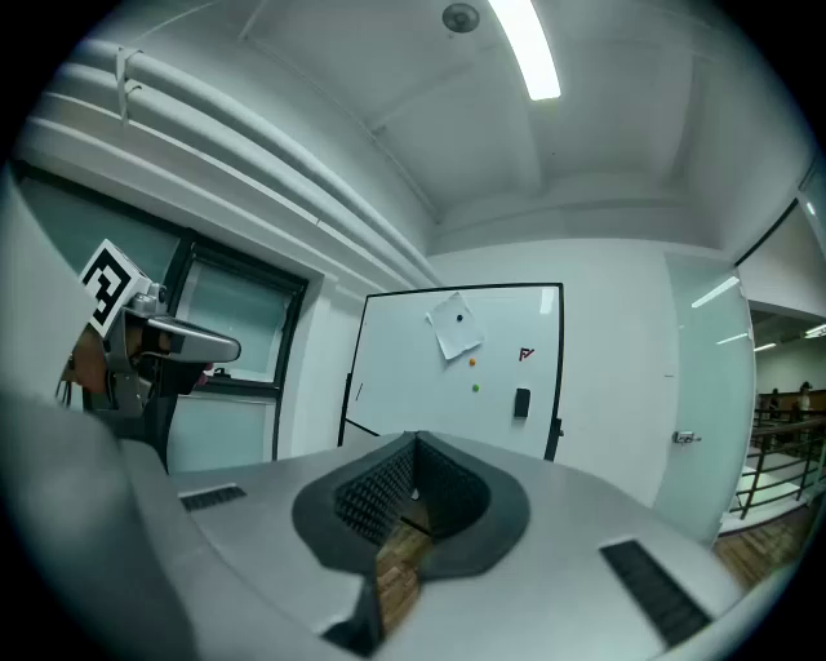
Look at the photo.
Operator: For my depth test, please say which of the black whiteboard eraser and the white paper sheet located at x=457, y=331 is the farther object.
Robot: The white paper sheet.
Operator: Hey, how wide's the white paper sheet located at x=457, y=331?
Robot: 0.209 m.
